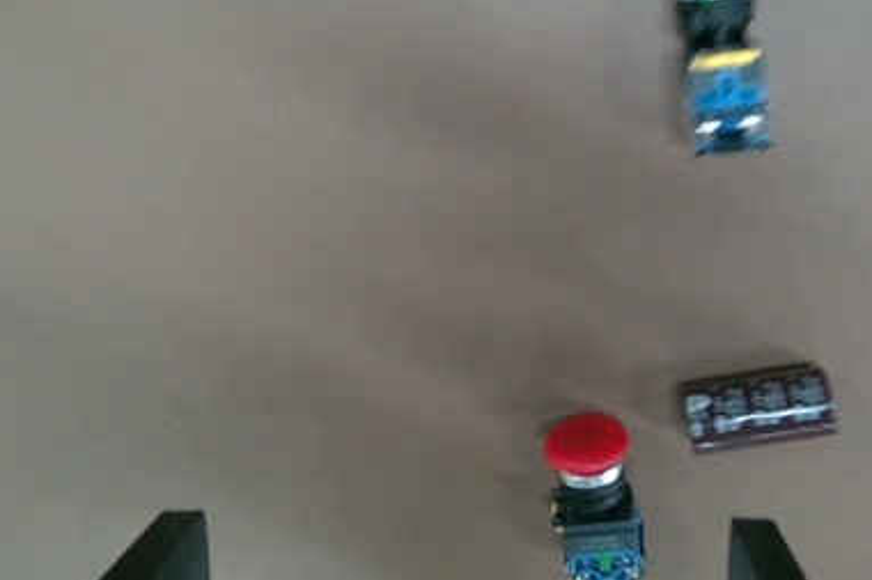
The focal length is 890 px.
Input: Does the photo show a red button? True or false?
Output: true
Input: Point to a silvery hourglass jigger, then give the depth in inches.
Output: not in this picture
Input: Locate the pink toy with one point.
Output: not in the image
